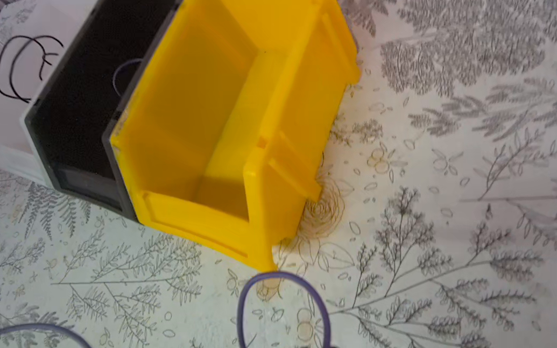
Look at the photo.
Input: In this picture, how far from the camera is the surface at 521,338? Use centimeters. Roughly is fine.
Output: 16
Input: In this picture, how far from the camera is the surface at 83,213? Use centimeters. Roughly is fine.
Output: 37
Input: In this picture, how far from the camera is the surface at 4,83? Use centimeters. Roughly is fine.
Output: 41
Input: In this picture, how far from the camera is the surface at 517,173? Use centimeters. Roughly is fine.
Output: 19
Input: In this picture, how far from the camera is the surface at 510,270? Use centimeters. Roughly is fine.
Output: 18
